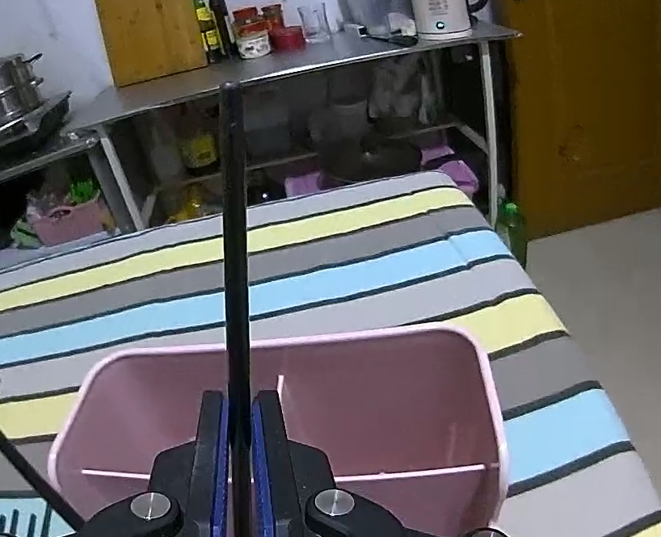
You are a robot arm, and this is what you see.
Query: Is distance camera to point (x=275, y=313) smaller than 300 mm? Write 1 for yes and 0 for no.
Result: 0
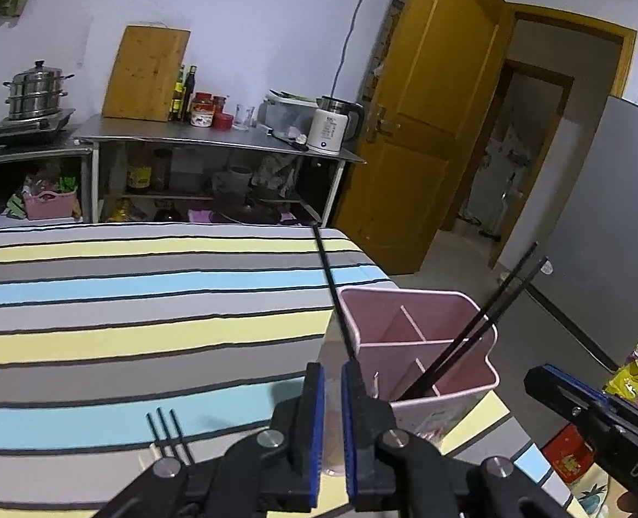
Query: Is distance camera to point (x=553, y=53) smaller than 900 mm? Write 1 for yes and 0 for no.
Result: 0
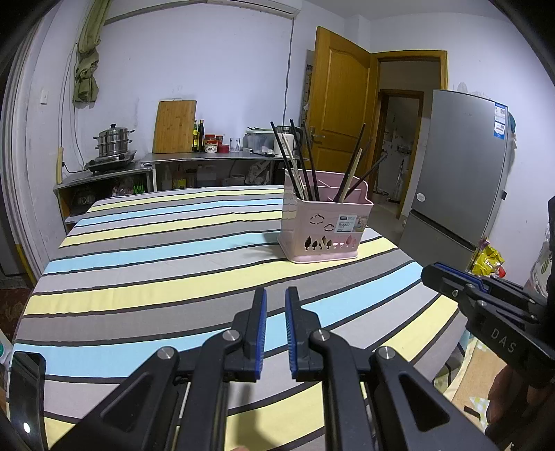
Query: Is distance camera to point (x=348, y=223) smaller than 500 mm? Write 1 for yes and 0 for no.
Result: 1
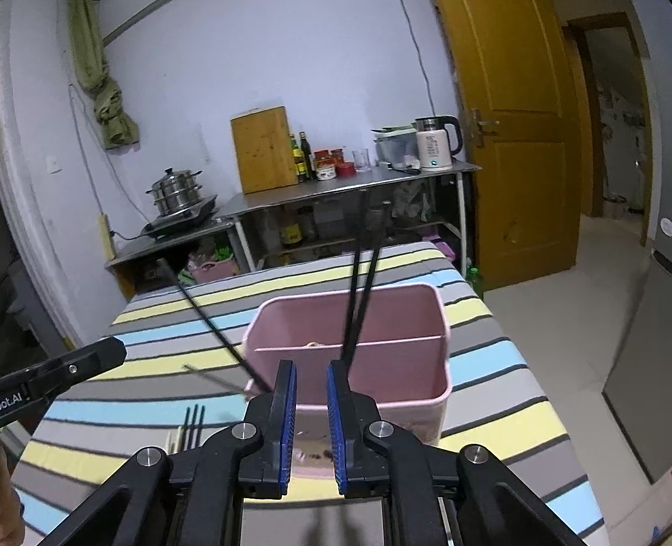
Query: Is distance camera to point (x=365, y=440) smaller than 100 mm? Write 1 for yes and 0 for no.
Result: 1
